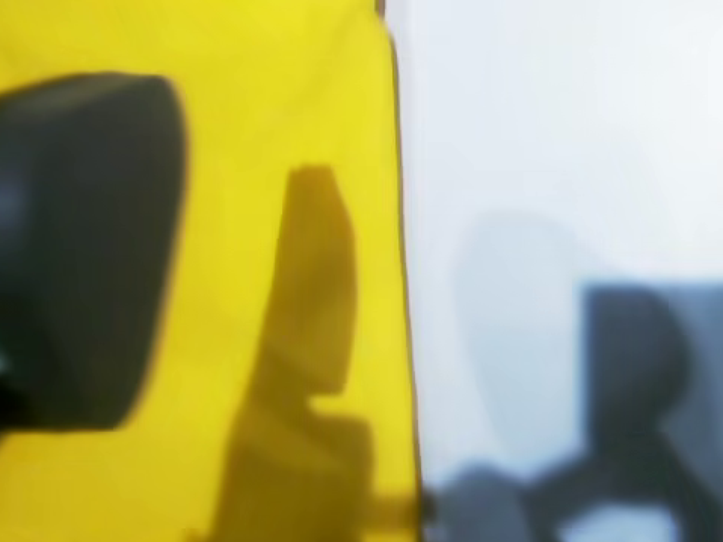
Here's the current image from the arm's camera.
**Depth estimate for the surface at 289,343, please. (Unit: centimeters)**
18.7 centimeters.

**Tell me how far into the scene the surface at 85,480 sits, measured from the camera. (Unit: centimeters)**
20.9 centimeters.

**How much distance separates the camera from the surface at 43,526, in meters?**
0.215 meters.

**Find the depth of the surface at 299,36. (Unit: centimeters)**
18.1 centimeters.

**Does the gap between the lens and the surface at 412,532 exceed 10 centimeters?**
Yep.

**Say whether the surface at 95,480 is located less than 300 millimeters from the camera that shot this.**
Yep.

